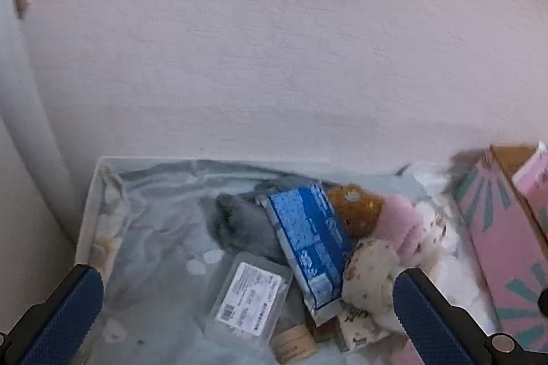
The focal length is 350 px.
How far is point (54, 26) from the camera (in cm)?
23.3
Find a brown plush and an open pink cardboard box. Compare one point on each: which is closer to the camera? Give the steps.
Brown plush: at (356, 206), depth ≈ 37.9 cm
Open pink cardboard box: at (525, 254), depth ≈ 30.8 cm
Compare the depths: 30.8 < 37.9
Answer: open pink cardboard box
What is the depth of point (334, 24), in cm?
26.6
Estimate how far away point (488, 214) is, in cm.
37.6
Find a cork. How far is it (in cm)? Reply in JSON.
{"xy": [294, 344], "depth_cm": 29.4}
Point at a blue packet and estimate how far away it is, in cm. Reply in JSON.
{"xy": [308, 240], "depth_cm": 33.7}
